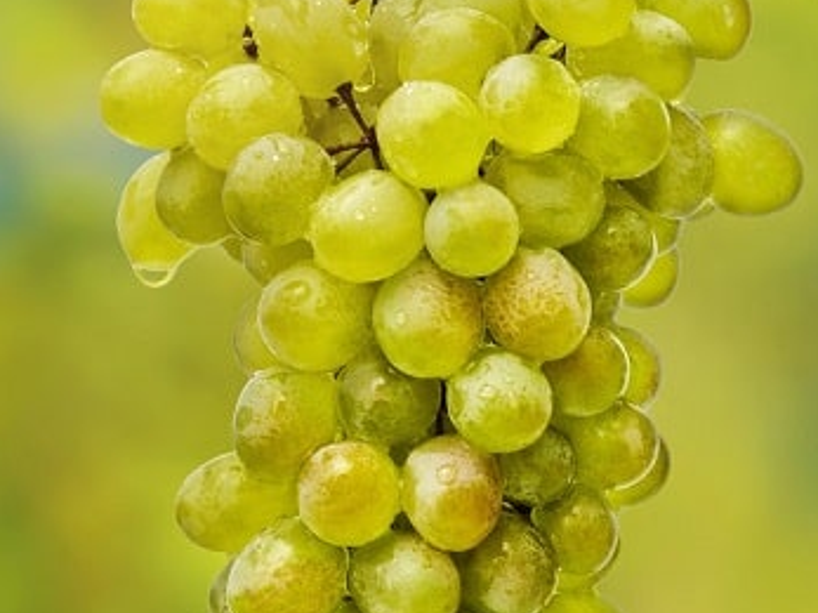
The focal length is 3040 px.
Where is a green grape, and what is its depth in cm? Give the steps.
Pixel: (147, 227)
Edge pixels: (140, 163), (159, 286)
Apparent span = √((159 - 140)² + (286 - 163)²) = 124 px
True span ≈ 1.9 cm
Distance = focal length · true span / apparent span = 3040 · 1.9 / 124 = 46.6 cm
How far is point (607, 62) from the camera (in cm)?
45.7
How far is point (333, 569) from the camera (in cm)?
43.5
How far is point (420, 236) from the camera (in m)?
0.44
